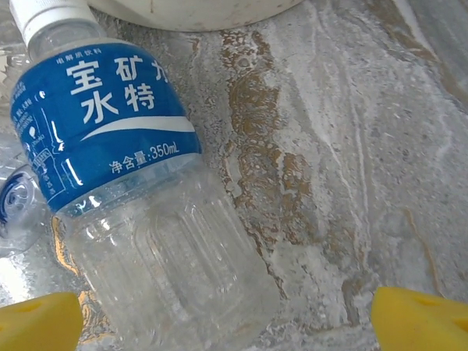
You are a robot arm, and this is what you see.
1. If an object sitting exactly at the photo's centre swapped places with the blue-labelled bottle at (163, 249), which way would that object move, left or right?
left
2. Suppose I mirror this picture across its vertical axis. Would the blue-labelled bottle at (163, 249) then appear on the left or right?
right
